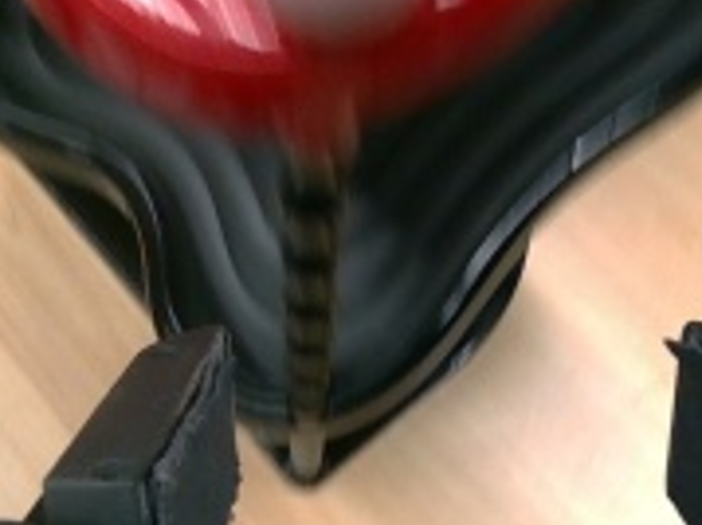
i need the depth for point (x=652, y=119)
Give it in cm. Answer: About 30.1 centimetres.
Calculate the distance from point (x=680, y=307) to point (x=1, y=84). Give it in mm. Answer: Close to 368 millimetres.
